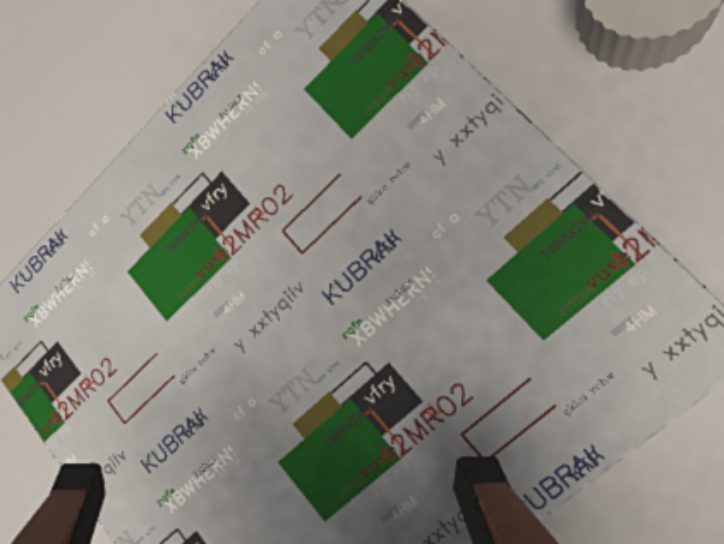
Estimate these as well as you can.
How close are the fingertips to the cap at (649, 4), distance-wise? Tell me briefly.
Around 16.4 centimetres, I'd say.
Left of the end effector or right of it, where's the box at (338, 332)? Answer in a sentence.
I'm going with right.
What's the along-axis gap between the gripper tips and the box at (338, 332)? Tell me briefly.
7.3 centimetres or so.
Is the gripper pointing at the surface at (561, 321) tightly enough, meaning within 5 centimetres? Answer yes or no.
No
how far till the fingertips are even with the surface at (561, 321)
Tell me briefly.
5.6 centimetres.
